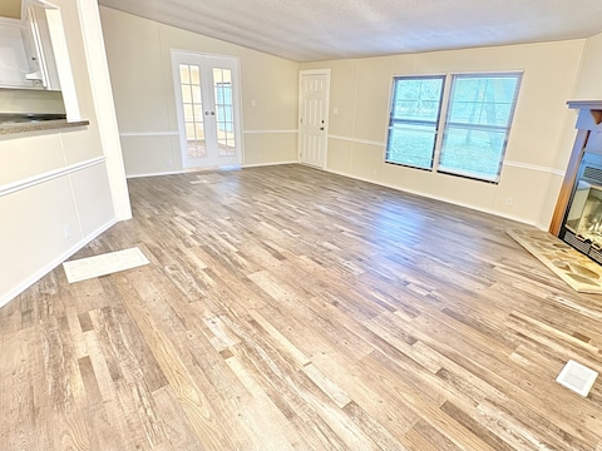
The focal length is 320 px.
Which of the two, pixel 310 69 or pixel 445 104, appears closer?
pixel 445 104

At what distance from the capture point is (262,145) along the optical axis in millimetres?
7511

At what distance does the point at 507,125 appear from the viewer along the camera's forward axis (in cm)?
414

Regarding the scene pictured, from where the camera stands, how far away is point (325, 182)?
623 cm

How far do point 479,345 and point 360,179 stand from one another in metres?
4.88

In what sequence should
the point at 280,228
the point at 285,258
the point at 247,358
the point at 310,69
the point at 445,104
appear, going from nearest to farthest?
the point at 247,358, the point at 285,258, the point at 280,228, the point at 445,104, the point at 310,69

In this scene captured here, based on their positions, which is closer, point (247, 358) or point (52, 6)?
point (247, 358)

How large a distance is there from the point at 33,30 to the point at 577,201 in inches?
245

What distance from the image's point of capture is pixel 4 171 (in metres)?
2.37

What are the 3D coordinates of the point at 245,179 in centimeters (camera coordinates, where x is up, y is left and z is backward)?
(87, 103, -622)

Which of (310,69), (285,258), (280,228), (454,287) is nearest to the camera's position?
(454,287)

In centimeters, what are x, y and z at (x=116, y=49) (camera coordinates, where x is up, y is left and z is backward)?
(284, 294, -544)

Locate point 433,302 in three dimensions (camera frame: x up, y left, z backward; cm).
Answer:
(-58, -101, -235)

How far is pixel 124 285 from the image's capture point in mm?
2614

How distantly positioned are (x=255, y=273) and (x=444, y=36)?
12.4ft

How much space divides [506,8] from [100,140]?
427 centimetres

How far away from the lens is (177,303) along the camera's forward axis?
7.75 ft

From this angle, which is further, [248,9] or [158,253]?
[248,9]

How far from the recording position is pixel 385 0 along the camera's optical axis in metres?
3.20

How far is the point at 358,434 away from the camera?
1.39m

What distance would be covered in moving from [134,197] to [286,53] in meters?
4.15

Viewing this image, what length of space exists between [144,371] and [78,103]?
9.08ft

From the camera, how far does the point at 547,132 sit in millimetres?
3767
